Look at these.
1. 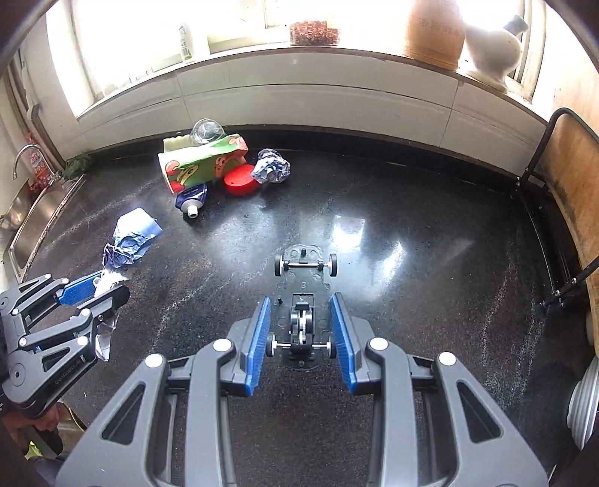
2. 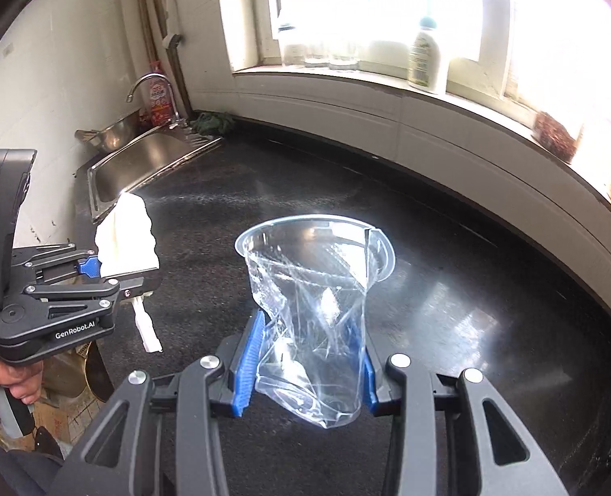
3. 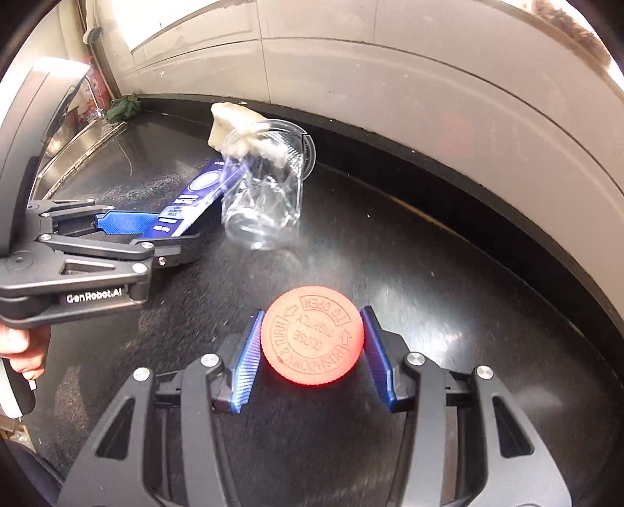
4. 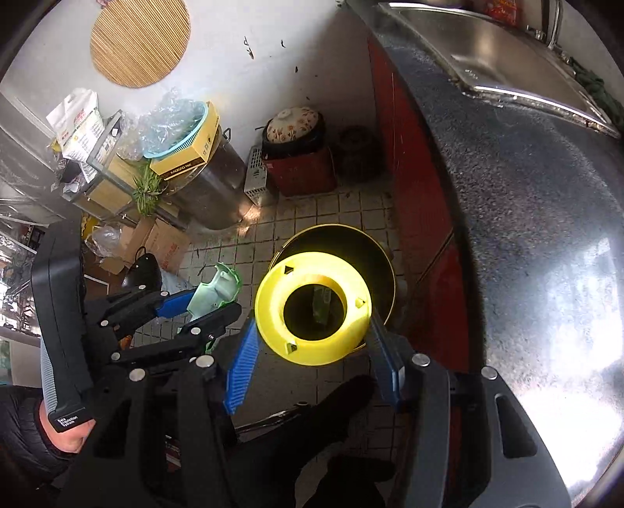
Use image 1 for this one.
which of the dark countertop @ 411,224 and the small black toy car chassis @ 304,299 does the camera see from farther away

The dark countertop

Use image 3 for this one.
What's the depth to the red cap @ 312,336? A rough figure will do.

Around 0.11 m

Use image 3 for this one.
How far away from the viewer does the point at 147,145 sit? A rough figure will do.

Around 0.27 m

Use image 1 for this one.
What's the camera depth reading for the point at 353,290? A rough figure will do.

Around 0.23 m

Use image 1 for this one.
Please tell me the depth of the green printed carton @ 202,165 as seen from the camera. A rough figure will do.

Around 0.28 m

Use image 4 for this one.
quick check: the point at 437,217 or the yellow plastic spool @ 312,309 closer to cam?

The point at 437,217

